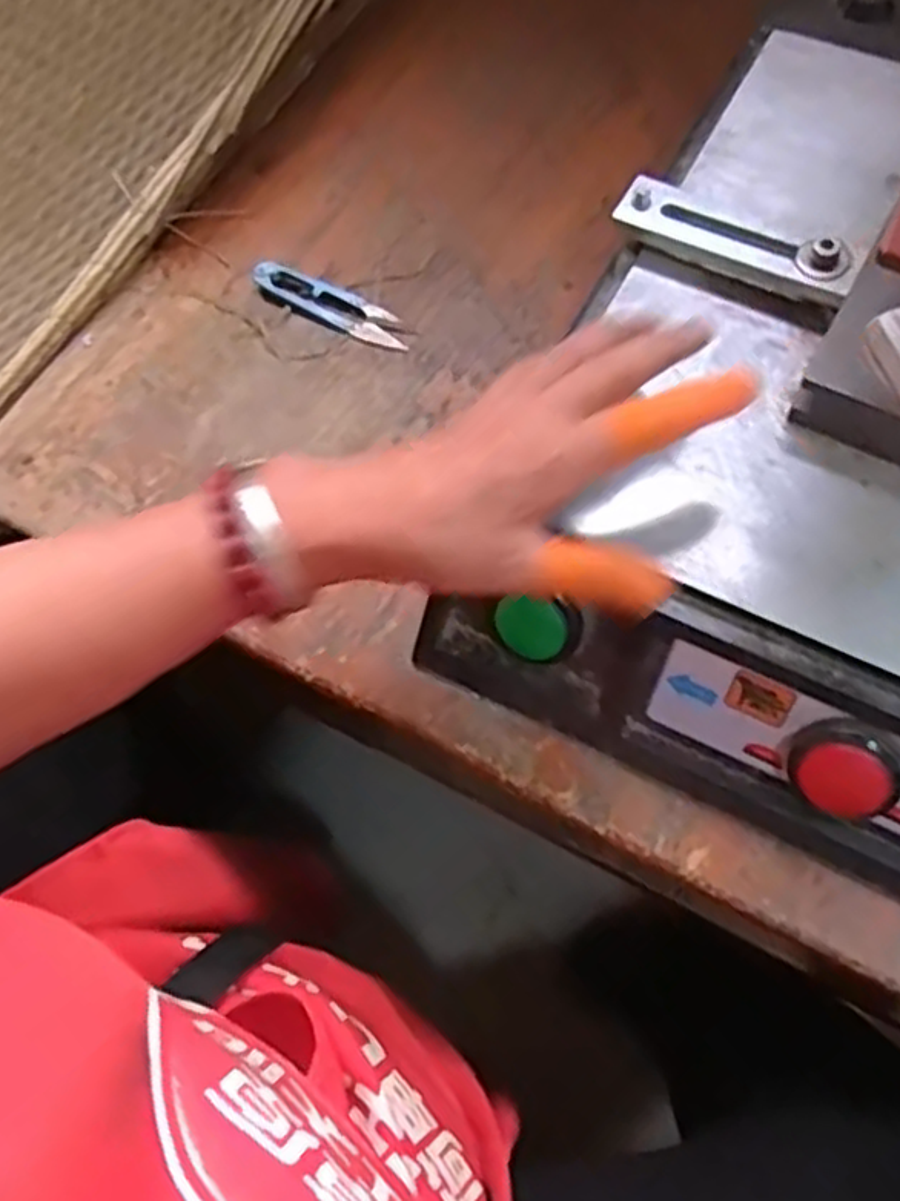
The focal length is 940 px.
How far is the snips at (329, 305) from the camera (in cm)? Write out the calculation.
Endpoints: (250, 273), (407, 345)
True span: about 10.1 cm
Span in the image = sqrt((407 - 250)^2 + (345 - 273)^2) = 173 px
Depth = focal length * true span / span in the image = 940 * 10.1 / 173 = 54.9 cm
